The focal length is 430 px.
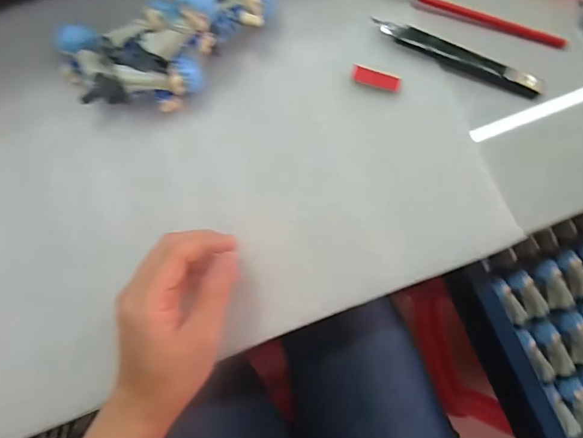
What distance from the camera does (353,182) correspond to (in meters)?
0.324

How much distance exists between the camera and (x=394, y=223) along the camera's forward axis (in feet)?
1.029

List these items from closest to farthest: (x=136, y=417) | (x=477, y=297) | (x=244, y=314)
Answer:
(x=136, y=417) → (x=244, y=314) → (x=477, y=297)

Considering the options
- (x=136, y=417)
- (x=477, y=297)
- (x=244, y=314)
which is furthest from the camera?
(x=477, y=297)

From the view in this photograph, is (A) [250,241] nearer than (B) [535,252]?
Yes

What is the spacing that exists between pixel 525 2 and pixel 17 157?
1.386ft

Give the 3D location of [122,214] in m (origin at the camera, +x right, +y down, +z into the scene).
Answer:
(-0.123, -0.003, 0.320)

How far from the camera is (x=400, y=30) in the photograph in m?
0.330

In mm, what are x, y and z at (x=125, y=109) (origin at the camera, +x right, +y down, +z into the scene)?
(-128, -85, 336)

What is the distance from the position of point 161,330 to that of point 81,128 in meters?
0.175

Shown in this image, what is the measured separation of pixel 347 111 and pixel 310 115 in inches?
1.14

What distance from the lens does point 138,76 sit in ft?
1.002

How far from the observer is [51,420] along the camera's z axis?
0.305 meters

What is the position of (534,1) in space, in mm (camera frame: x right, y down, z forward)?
(203, -182, 346)

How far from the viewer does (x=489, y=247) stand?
30.4cm

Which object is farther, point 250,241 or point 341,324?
point 341,324

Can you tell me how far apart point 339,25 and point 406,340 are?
12.79 inches

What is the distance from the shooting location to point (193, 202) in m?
0.325

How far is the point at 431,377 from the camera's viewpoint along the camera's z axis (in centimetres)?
91.1

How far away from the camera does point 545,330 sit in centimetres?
48.9

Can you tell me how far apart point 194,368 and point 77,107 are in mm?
215

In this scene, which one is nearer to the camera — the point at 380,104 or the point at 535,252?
the point at 380,104

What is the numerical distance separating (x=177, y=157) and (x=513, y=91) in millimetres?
267
